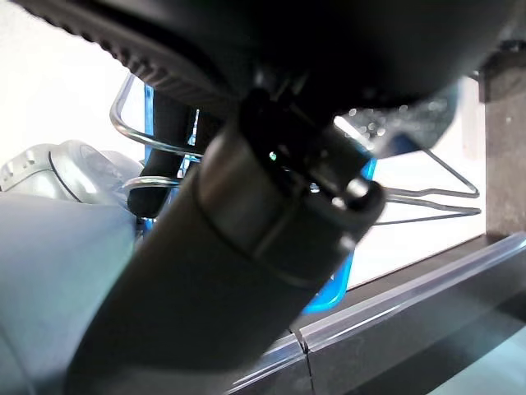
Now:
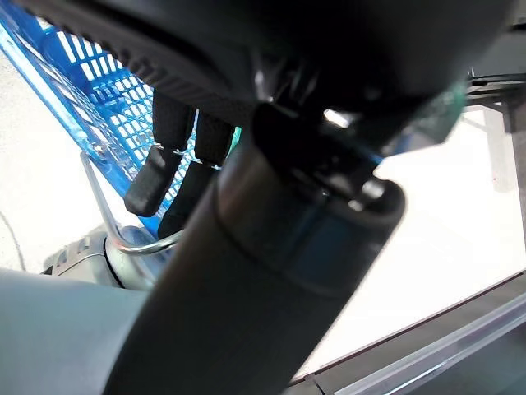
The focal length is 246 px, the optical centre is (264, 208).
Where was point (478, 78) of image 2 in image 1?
hidden
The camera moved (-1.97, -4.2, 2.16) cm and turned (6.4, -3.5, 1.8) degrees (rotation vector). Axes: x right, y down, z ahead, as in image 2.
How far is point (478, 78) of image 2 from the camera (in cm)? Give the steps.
Match in image 1: hidden, so can't triangulate
Depth by eye ≈ 52.2 cm
